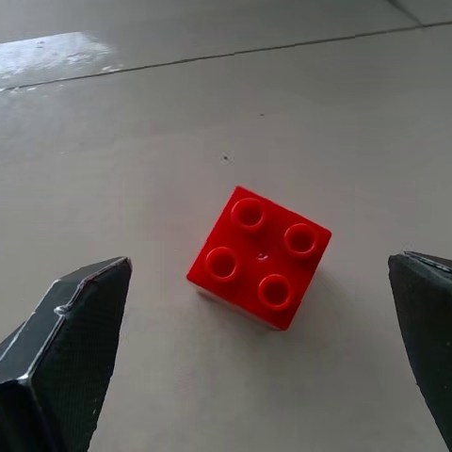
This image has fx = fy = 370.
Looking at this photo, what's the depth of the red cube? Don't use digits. ten centimetres
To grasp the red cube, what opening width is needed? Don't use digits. three centimetres
